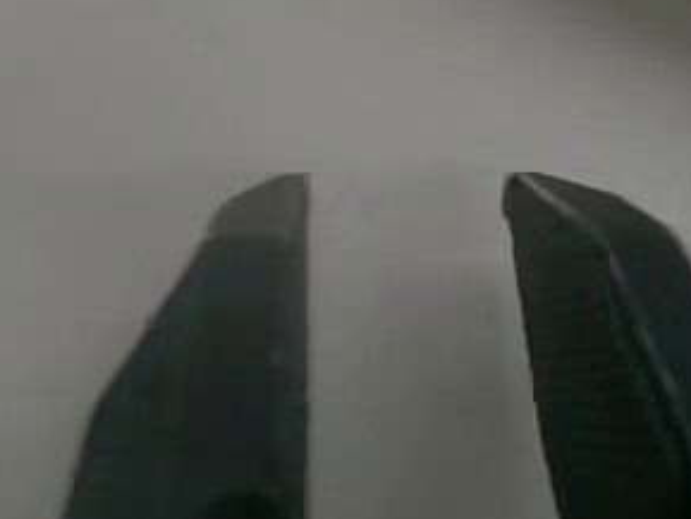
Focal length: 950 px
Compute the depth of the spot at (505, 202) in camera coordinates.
Roughly 8.7 cm.
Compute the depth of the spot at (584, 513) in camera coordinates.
Roughly 7.7 cm.
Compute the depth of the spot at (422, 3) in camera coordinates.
Roughly 11.9 cm.
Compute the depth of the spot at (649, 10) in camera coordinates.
Roughly 12.2 cm.
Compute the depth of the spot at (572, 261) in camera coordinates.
Roughly 7.7 cm.
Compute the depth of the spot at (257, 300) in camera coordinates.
Roughly 7.0 cm.
